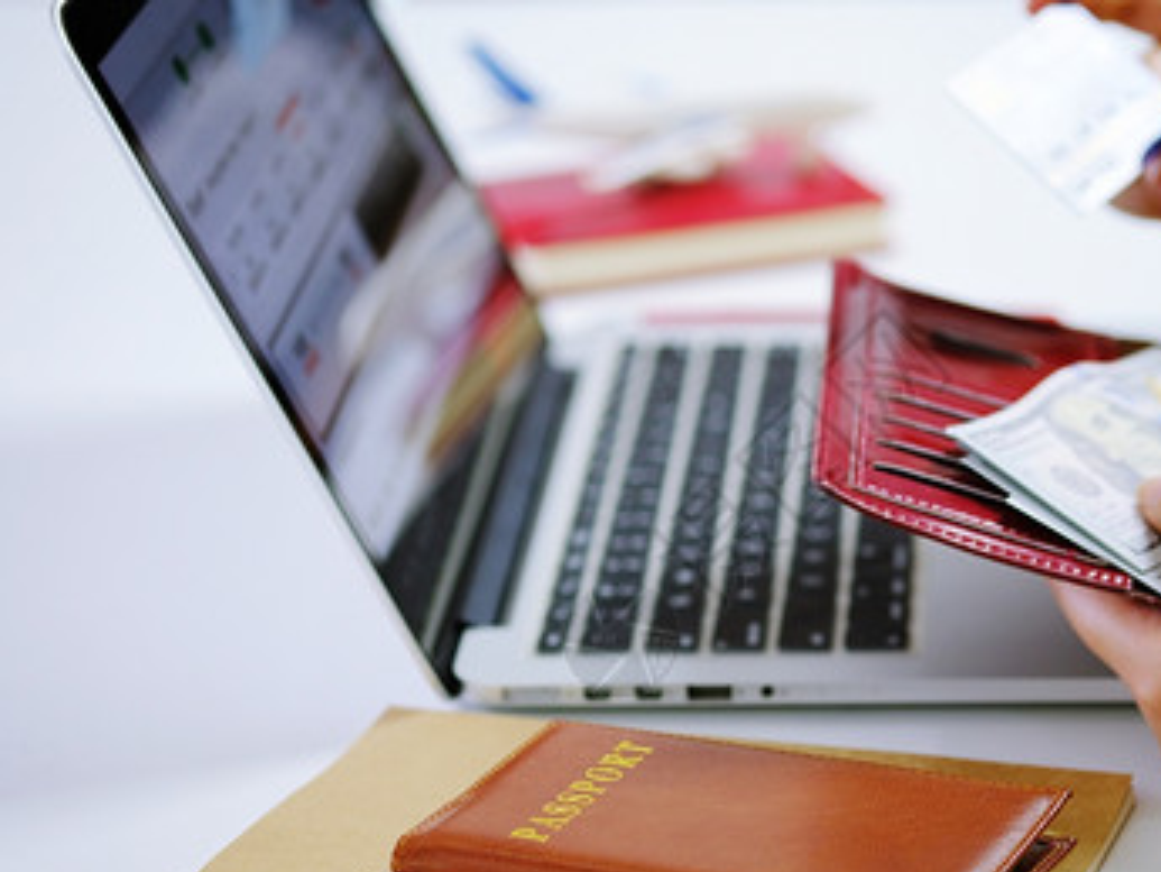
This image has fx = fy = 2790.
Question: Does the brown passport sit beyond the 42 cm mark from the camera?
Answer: yes

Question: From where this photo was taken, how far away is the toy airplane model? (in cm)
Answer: 120.6 cm

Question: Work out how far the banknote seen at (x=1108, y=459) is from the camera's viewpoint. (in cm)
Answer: 79.3 cm

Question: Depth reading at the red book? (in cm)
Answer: 112.6 cm

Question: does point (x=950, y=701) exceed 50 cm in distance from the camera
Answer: yes

